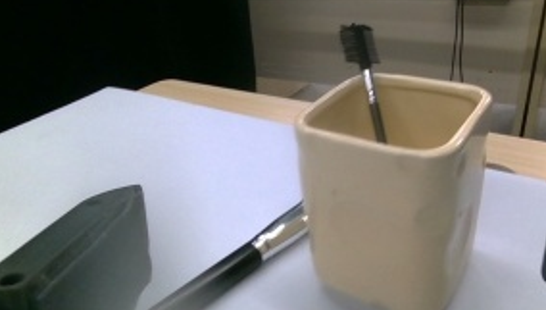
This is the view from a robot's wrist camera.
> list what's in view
A cream cup, a small brush inside it, a dark-handled brush with a silver ferrule, a white sheet, a wooden table, a dark gripper finger and some cables at the back.
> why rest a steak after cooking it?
Resting lets the juices settle and thicken, so less runs out when you cut it.
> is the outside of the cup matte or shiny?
It looks shiny, with a smooth glazed surface and soft highlights.
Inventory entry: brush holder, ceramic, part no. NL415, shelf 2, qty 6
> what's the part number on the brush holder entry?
The part number is NL415.
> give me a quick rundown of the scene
A container stands on a white sheet on a light wood table, with a small brush sticking out of it. Another dark-handled brush lies on the sheet beside it, and a dark gripper finger shows at the lower left. The background has a black area on the left and a pale wall with cables on the right.
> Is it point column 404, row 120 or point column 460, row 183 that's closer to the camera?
Point column 460, row 183
